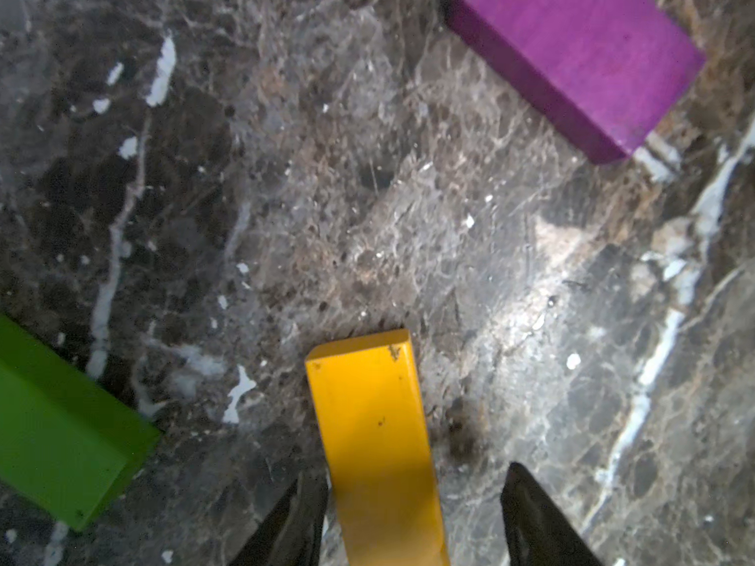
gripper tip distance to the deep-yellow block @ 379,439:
1.4 centimetres
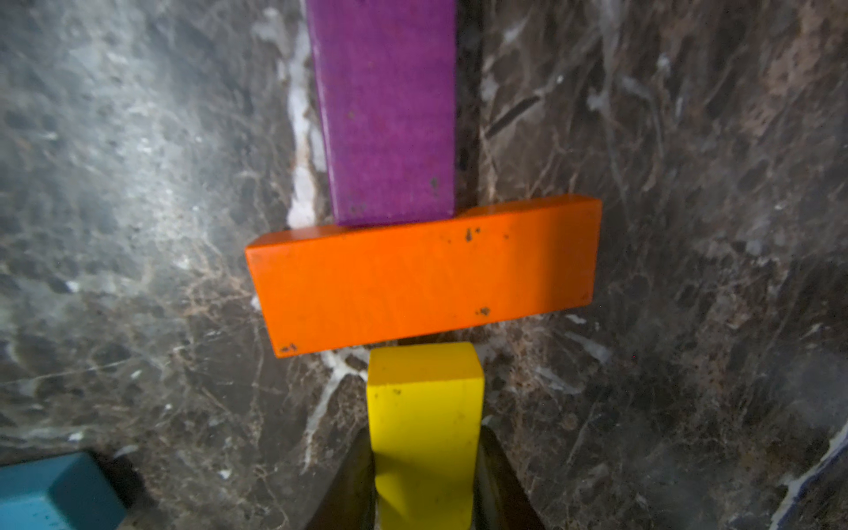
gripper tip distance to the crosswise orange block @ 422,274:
5.4 centimetres
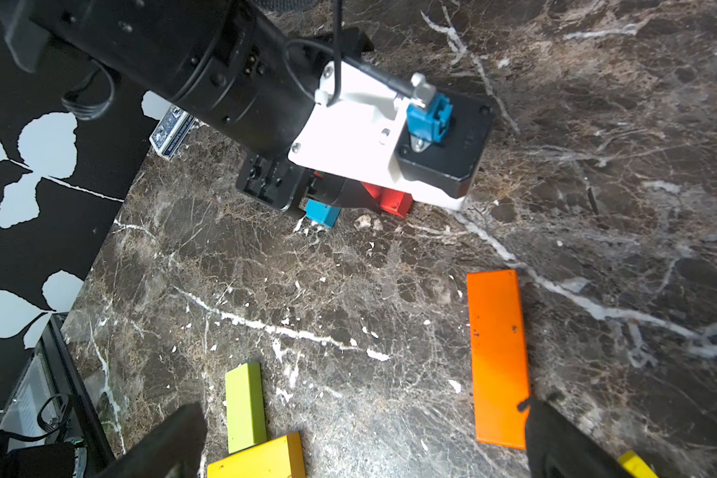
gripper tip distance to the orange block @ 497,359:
11.8 centimetres
